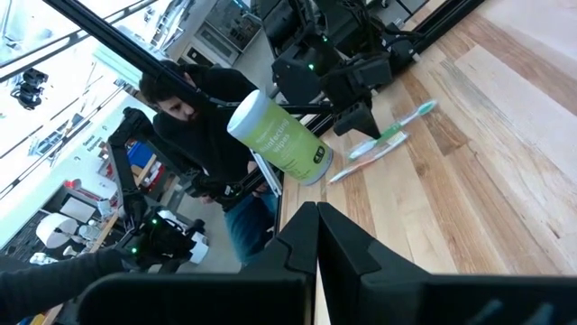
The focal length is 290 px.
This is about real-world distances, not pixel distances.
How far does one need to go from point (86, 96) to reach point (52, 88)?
43.1cm

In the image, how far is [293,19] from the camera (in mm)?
428

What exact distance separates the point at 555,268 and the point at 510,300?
1.019 ft

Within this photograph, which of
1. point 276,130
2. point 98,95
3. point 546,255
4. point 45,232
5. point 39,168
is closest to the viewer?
point 546,255

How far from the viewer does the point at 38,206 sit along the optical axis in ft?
13.98

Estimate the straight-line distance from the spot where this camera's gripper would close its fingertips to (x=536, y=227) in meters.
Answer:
0.29

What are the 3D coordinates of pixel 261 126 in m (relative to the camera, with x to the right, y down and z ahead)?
(-0.051, -0.071, 0.563)

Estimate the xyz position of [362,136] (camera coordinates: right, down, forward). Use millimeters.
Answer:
(152, -55, 598)

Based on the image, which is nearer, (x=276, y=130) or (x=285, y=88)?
(x=285, y=88)

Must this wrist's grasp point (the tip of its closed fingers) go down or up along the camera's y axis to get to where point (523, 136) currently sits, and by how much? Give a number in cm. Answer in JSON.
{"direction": "up", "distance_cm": 5.0}

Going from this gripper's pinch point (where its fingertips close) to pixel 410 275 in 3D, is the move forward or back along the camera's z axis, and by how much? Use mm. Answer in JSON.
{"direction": "back", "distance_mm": 52}

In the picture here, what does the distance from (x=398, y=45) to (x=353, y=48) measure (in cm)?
9.9

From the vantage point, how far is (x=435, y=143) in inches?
17.34

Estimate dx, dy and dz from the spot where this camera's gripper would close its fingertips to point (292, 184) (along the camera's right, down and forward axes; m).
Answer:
(-0.001, 0.032, 0.609)

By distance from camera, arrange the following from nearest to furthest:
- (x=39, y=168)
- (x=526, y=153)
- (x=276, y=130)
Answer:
(x=526, y=153) < (x=276, y=130) < (x=39, y=168)

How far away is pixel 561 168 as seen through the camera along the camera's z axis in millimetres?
293

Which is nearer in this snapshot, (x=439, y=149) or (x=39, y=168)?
(x=439, y=149)

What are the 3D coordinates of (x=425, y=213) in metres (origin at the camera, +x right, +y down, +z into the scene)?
(0.181, 0.065, 0.386)

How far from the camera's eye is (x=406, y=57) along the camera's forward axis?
23.66 inches

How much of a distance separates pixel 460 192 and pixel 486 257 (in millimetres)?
89

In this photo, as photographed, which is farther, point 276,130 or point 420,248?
point 276,130

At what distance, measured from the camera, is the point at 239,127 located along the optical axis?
1.856 ft

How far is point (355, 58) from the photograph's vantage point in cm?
47.8

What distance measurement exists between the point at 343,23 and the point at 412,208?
37.2 centimetres

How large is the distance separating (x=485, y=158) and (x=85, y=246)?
10.929ft

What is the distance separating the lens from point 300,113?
0.71 m

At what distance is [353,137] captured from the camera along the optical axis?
623 millimetres
